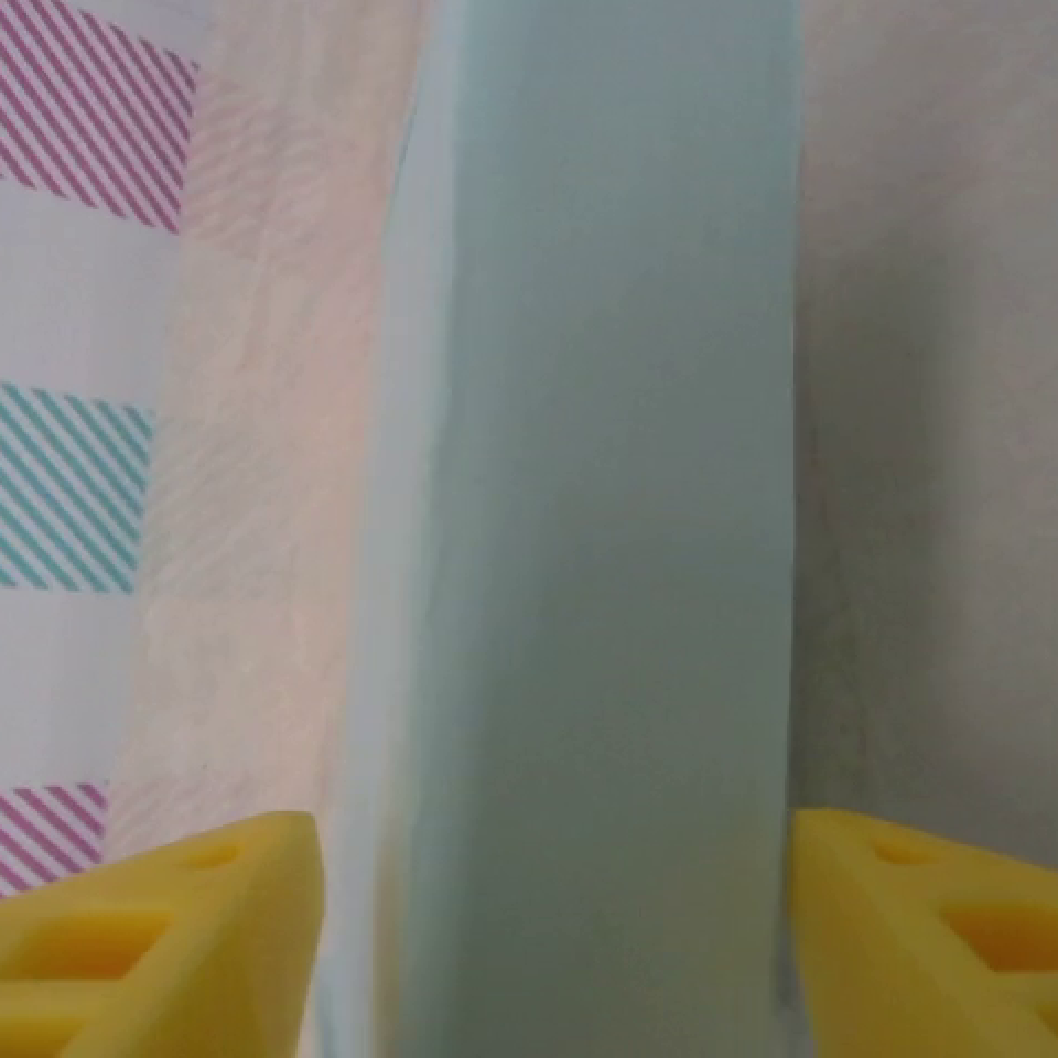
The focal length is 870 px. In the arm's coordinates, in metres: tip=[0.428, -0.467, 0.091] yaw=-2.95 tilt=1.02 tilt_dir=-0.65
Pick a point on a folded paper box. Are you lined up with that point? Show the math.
Folded paper box: at (580, 439)
Spot straight below the gripper: (552, 859)
Error right in the picture ≈ 0.014 m
Error up in the picture ≈ 0.042 m
Picture right, in the arm's axes = (cos(yaw), sin(yaw)) = (cos(-2.95), sin(-2.95)) = (-0.982, -0.190)
Picture up, in the arm's axes = (-sin(yaw), cos(yaw)) = (0.190, -0.982)
Move = error right × picture right + error up × picture up = 0.014 × (-0.982, -0.190) + 0.042 × (0.190, -0.982) = (-0.006, -0.044) m
New position = tip + move = (0.428, -0.467) + (-0.006, -0.044) = (0.422, -0.511) m
Distance to move = √((-0.006)² + (-0.044)²) = 0.044 m
Lined up (within 0.02 m)? 0.044 ≥ 0.02, so no
